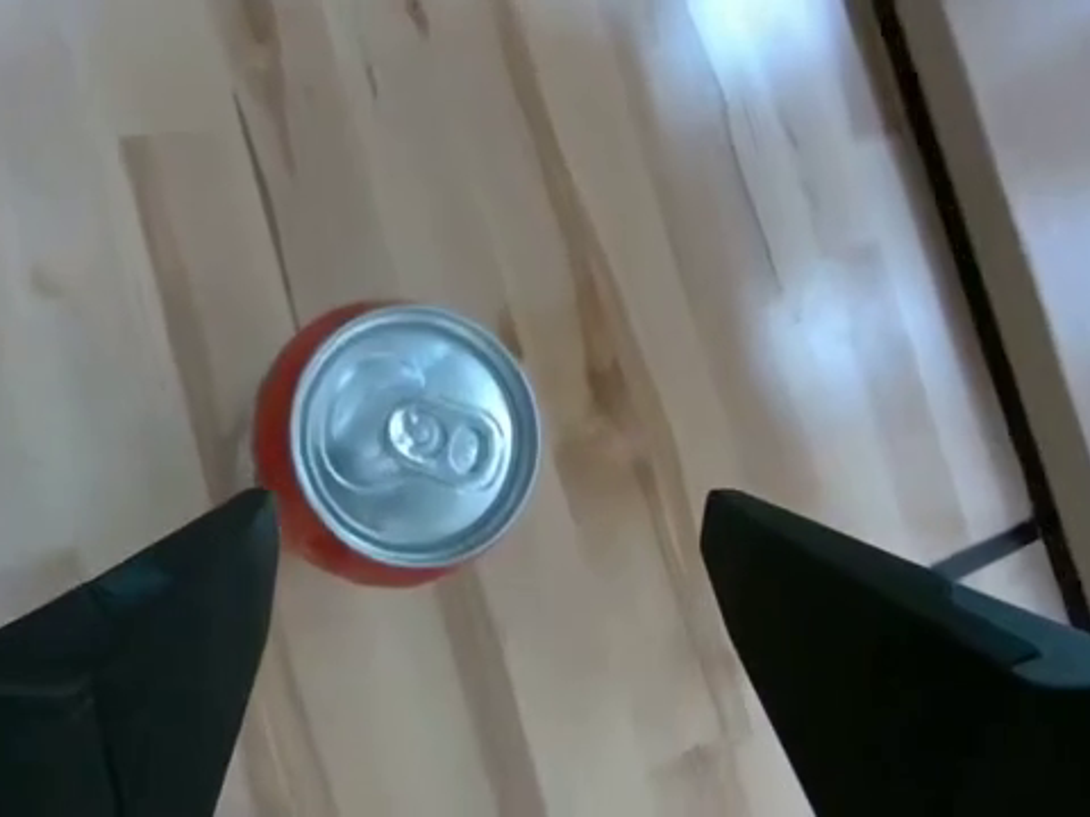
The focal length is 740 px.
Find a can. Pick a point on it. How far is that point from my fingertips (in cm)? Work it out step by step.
Where the fingertips would meet: at (512, 526), depth ≈ 10.9 cm
Can: at (396, 420), depth ≈ 14.8 cm
Forward = object depth - fingertip depth = 14.8 - 10.9 = 3.9 cm
Right of the fingertips ≈ -1.9 cm
Down from the fingertips ≈ -1.4 cm
Total distance = sqrt(forward^2 + right^2 + down^2) = sqrt(3.9^2 + (-1.9)^2 + (-1.4)^2) = 4.6 cm
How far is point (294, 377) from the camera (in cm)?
14.6
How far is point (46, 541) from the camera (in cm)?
23.3
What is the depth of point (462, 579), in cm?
27.7
